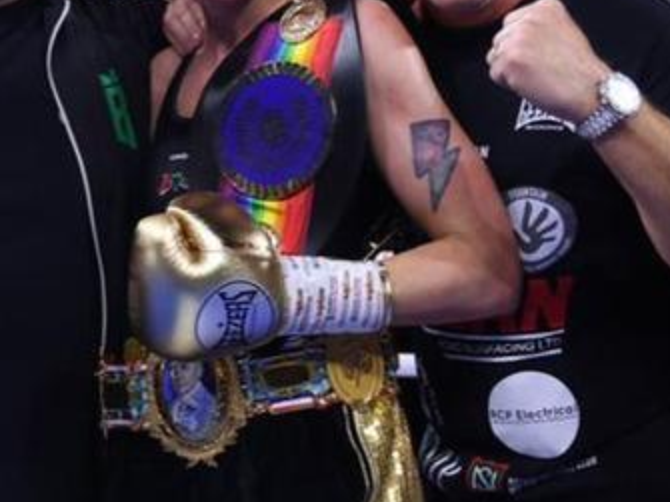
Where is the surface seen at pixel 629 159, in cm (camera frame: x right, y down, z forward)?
(34, -11, 188)

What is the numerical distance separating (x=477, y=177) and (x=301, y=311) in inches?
11.9

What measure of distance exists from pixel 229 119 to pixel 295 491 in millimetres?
511

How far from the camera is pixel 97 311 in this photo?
7.31ft

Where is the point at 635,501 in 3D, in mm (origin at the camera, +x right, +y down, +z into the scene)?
(382, 319, 2087)

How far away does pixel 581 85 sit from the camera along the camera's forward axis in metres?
1.88

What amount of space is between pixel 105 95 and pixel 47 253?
258mm

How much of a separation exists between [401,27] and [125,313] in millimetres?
553

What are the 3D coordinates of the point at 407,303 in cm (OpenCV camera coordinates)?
(9, 6, 199)

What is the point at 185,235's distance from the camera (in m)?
1.93

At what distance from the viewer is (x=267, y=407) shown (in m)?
2.10

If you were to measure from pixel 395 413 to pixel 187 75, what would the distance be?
602 millimetres

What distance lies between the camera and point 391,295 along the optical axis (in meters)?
1.99

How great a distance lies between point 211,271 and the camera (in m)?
1.89

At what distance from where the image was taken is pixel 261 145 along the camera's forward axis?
215 centimetres

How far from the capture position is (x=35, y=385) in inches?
86.2

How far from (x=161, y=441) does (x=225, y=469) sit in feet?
0.33

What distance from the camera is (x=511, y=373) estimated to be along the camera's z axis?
2128mm
